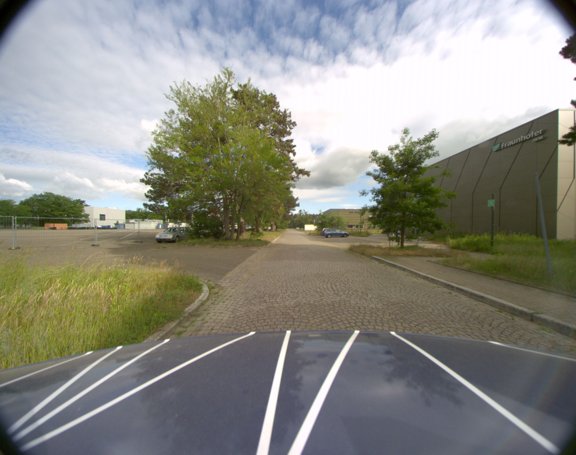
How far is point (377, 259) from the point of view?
1010 cm

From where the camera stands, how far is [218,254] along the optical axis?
1230 centimetres

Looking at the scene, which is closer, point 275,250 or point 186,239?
point 275,250

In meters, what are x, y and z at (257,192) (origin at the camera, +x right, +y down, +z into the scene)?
(-2.45, -2.84, 15.68)

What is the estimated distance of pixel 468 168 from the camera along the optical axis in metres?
21.9

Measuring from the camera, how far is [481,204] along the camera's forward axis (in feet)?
67.3

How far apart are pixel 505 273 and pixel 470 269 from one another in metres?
0.93

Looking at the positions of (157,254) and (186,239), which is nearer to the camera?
(157,254)

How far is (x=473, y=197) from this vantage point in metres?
21.2

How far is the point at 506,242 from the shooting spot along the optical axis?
13742 millimetres

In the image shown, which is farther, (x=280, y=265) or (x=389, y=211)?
(x=389, y=211)

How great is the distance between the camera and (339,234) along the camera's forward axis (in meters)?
33.1

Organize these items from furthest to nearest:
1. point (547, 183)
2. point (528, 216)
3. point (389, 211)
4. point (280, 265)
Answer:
1. point (528, 216)
2. point (547, 183)
3. point (389, 211)
4. point (280, 265)

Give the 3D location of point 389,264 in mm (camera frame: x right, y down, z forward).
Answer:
(4386, 1506, 8823)

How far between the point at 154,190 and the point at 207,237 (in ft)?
30.5

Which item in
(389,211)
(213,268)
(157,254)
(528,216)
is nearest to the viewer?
(213,268)

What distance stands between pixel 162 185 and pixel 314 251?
17999 mm

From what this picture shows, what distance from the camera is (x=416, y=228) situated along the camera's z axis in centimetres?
1159

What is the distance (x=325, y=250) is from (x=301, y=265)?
633 centimetres

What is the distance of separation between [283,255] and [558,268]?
987 centimetres

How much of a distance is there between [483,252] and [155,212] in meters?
26.8

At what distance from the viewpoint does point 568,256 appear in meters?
9.28

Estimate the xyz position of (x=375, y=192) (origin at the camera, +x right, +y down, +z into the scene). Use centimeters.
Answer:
(544, -237, 1282)
